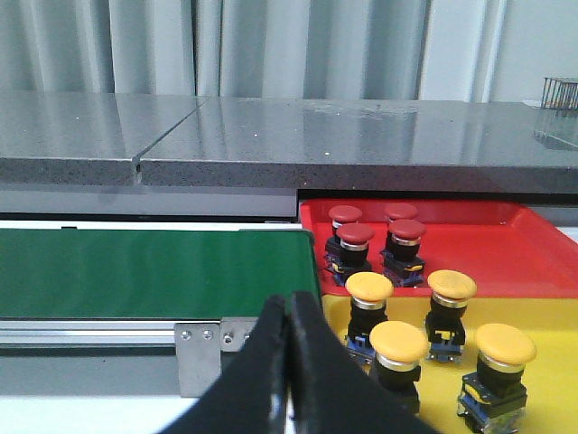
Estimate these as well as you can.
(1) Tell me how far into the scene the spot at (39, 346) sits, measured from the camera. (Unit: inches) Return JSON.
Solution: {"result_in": 13.0}
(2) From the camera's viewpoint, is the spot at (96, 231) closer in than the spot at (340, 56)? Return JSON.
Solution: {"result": true}
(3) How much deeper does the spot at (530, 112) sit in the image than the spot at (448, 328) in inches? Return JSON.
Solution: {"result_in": 26.6}
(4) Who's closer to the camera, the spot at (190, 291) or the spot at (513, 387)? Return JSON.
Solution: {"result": "spot at (513, 387)"}
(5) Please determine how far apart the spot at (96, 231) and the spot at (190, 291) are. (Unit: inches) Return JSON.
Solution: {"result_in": 6.3}
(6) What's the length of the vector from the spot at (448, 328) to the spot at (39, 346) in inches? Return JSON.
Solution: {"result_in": 12.5}
